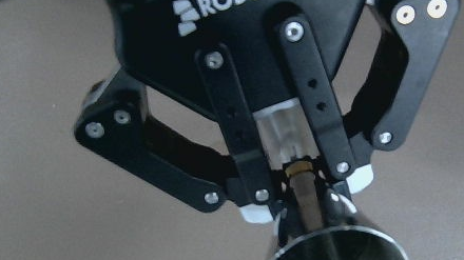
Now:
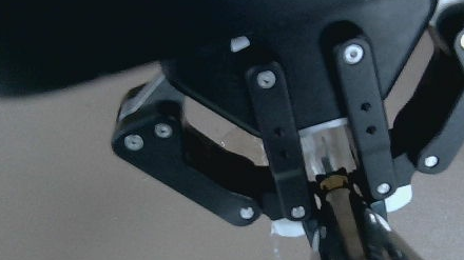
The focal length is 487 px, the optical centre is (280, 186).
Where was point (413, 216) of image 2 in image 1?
[388, 224]
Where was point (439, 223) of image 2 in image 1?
[414, 231]
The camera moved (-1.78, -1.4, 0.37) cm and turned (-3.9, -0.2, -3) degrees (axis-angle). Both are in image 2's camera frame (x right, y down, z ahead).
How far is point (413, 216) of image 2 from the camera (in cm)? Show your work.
Match in image 1: (388, 224)
Lens distortion: small
Corrected for the turn = (388, 224) rotated by (3.9, 0.2, 3) degrees = (388, 196)
Shift in x = 388 - 413 = -25 px
Pixels from centre = 388 - 280 = 108 px
Depth = (focal length * move right - pixels from centre * move ahead) / shift = (487 * (-1.78) - 108 * 0.37) / (-25) = (-866.86 - 39.96) / (-25) = -906.82 / (-25) = 36.3 cm
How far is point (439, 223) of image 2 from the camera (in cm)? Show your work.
Match in image 1: (414, 231)
Lens distortion: small
Corrected for the turn = (414, 231) rotated by (3.9, 0.2, 3) degrees = (414, 205)
Shift in x = 414 - 439 = -25 px
Pixels from centre = 414 - 280 = 134 px
Depth = (focal length * move right - pixels from centre * move ahead) / shift = (487 * (-1.78) - 134 * 0.37) / (-25) = (-866.86 - 49.58) / (-25) = -916.44 / (-25) = 36.7 cm
